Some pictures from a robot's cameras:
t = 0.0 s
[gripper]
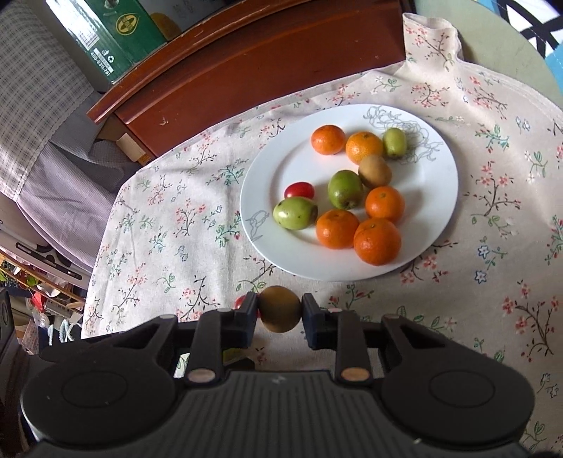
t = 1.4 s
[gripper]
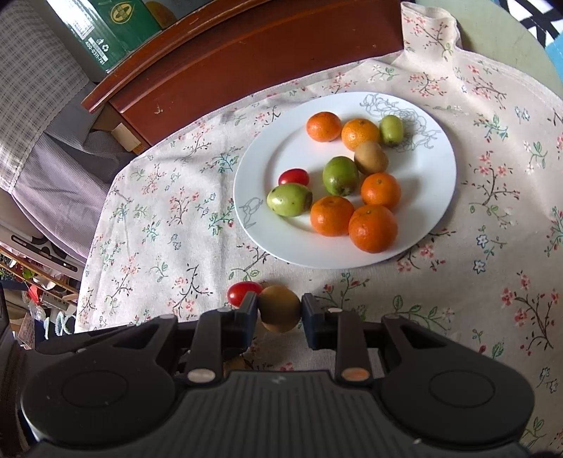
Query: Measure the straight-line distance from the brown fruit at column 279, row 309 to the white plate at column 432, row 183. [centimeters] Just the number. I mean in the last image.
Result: 15.0
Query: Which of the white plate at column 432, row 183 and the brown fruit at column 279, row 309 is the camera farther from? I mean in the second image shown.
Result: white plate
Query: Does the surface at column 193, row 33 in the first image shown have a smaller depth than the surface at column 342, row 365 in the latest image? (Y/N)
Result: N
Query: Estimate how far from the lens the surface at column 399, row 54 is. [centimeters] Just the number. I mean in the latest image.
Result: 26.0
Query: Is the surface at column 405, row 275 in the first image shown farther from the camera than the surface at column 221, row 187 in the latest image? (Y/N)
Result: N
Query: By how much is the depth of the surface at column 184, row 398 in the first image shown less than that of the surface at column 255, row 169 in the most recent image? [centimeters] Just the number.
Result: 20.9
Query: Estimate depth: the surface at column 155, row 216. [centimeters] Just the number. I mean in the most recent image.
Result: 31.5
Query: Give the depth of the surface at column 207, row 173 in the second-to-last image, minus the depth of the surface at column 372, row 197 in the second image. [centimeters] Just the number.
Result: 15.0
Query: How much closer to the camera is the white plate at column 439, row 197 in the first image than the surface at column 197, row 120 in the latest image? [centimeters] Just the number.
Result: 17.8
